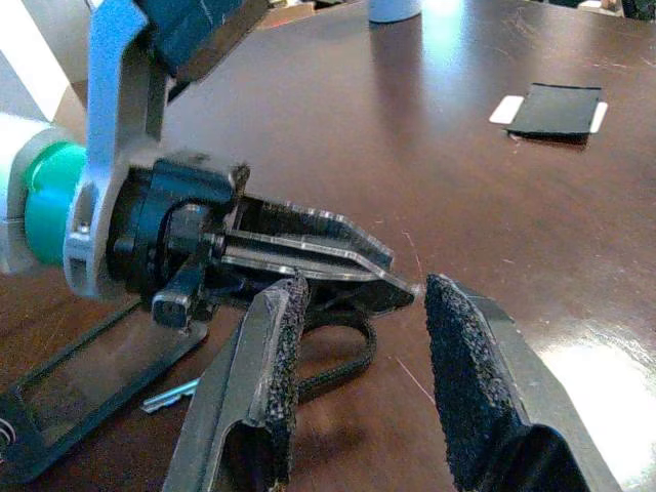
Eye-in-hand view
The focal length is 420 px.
The spot at pixel x=146, y=345 sits 21.3cm from the camera.
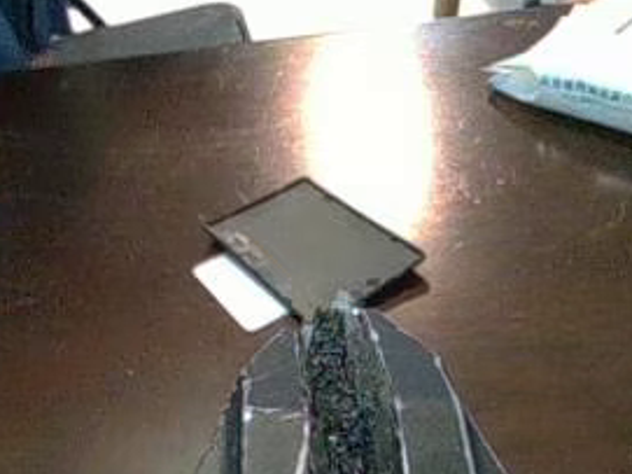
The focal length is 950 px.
The spot at pixel x=544, y=176 sits 41.9cm from the camera.
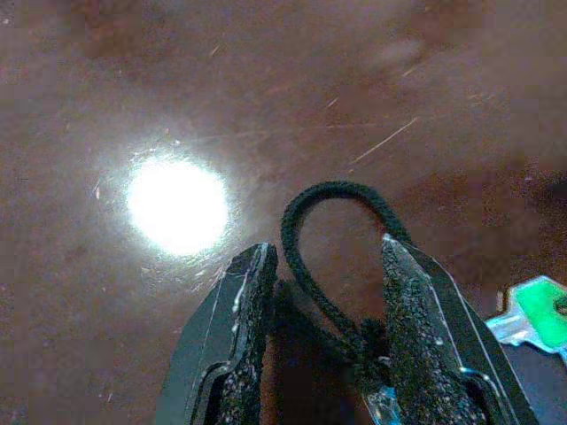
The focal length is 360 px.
The spot at pixel x=454, y=26 sits 16.4cm from the camera.
